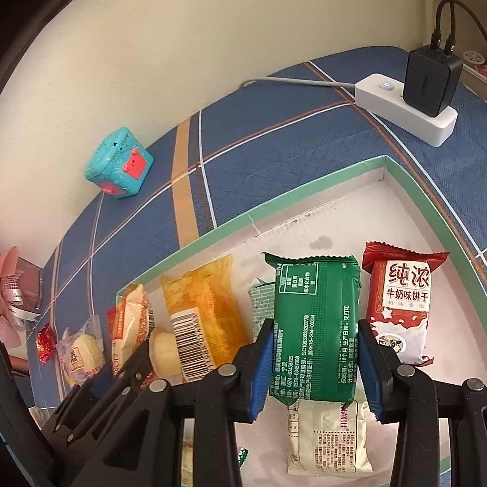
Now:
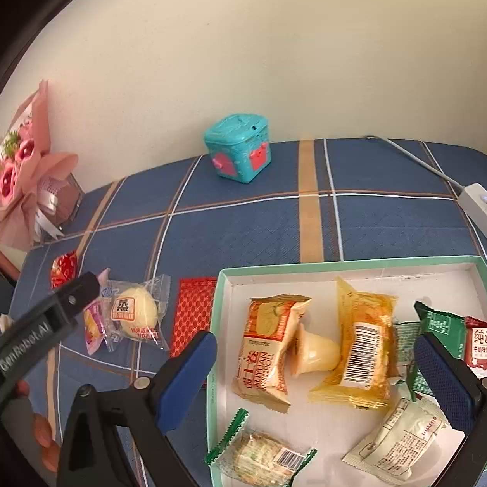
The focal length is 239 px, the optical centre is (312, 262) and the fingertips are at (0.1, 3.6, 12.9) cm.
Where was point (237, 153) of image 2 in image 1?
[110, 175]
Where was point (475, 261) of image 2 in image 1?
[382, 165]
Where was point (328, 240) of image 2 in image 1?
[201, 216]
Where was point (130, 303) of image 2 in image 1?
[76, 352]
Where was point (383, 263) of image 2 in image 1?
[246, 218]
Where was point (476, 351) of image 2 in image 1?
[391, 297]
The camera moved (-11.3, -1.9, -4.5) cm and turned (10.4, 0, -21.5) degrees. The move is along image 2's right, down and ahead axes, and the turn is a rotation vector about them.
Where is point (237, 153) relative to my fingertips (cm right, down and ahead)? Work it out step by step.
Same point in image 1: (110, 175)
Lens distortion: too large to triangulate
Estimated depth ≈ 28.7 cm
Right of the camera ≈ -10.2 cm
Down from the camera ≈ -14.8 cm
From the fingertips = (right, down, depth) - fingertips = (-10.2, -14.8, 28.7) - (0.1, 3.6, 12.9) = (-10.3, -18.4, 15.8) cm
Between the fingers? no
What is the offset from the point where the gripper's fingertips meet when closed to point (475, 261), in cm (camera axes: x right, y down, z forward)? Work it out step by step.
Same point in image 1: (382, 165)
Lens distortion: too large to triangulate
Estimated depth ≈ 23.3 cm
Right of the camera ≈ 19.0 cm
Down from the camera ≈ -0.1 cm
From the fingertips = (right, down, depth) - fingertips = (19.0, -0.1, 23.3) - (0.1, 3.6, 12.9) = (18.9, -3.7, 10.4) cm
Between the fingers? no
